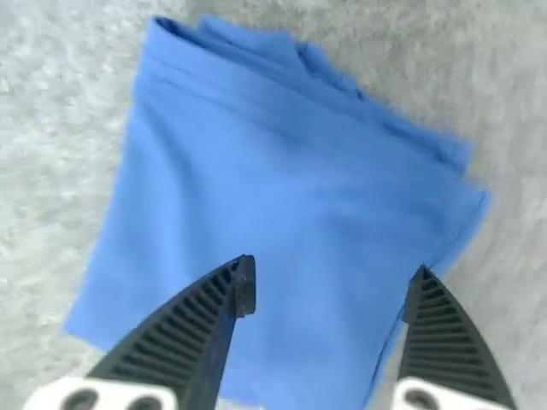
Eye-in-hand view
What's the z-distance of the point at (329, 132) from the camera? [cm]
I'd say 18.4 cm.
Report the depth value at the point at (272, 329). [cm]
Its depth is about 21.3 cm.
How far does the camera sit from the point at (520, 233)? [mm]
The camera is 191 mm from the point at (520, 233).
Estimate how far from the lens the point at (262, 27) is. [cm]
Looks like 18.2 cm.
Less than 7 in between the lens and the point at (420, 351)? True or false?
True.
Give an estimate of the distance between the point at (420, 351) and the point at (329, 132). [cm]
roughly 11.6 cm
